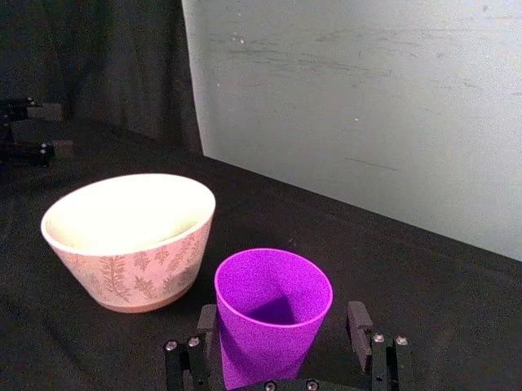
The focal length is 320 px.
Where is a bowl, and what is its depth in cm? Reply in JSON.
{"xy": [131, 236], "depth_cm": 32.7}
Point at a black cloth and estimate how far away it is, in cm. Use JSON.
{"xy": [431, 325], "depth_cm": 28.0}
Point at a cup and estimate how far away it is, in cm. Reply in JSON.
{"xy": [273, 297], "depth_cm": 16.7}
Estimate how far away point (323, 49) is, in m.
0.689
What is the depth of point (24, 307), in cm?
26.9
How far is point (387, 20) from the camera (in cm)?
59.6
